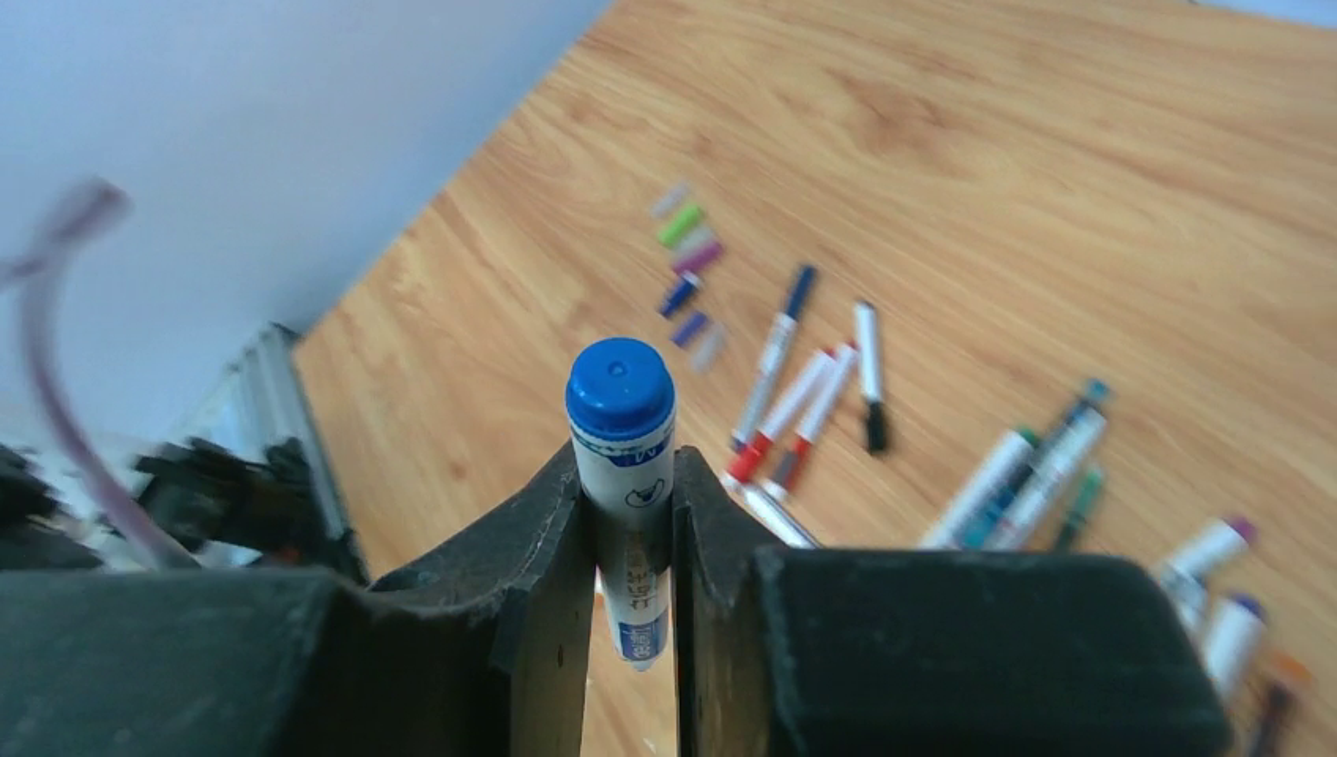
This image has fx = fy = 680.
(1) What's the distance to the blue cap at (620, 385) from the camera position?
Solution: 9 cm
